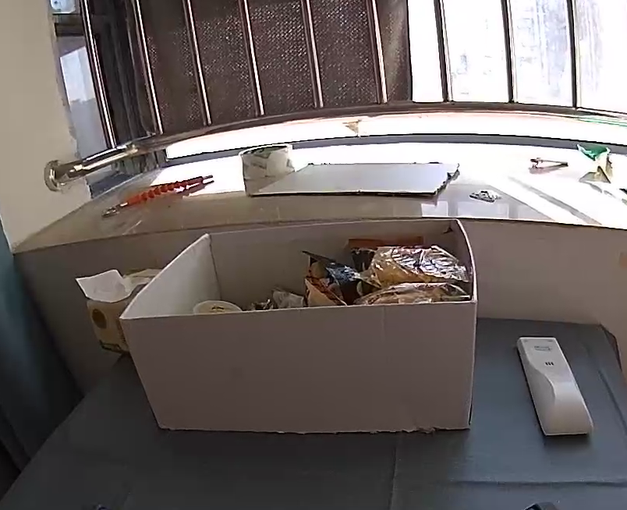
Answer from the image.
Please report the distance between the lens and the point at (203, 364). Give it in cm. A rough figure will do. 37 cm.
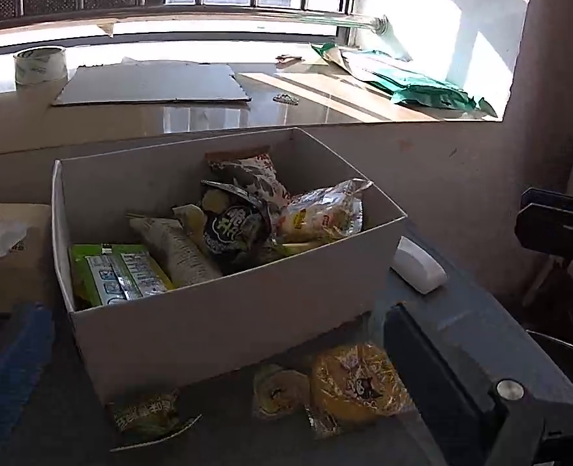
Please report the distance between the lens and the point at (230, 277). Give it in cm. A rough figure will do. 26 cm.
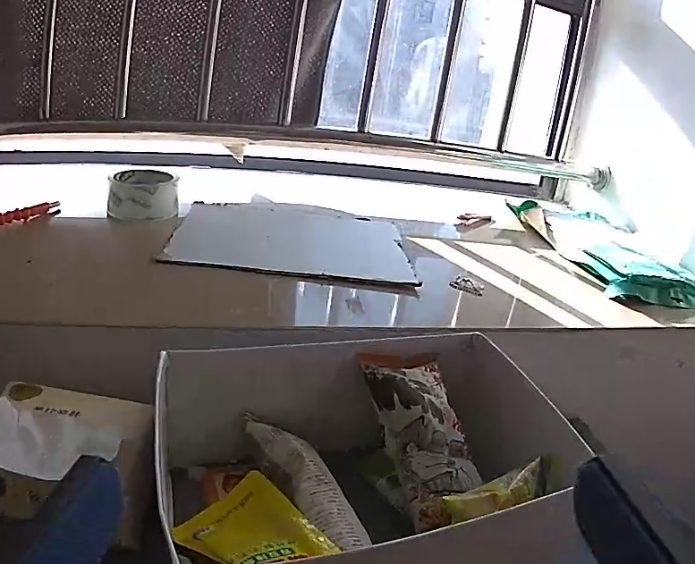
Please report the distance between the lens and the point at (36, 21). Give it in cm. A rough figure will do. 66 cm.
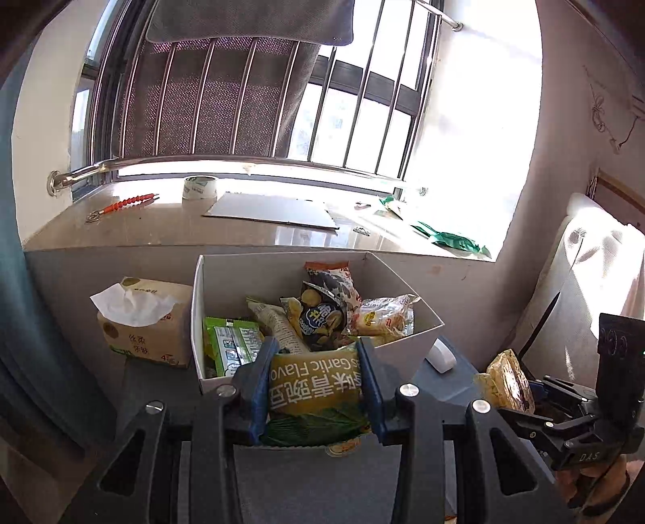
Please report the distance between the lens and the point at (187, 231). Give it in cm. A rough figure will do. 38 cm.
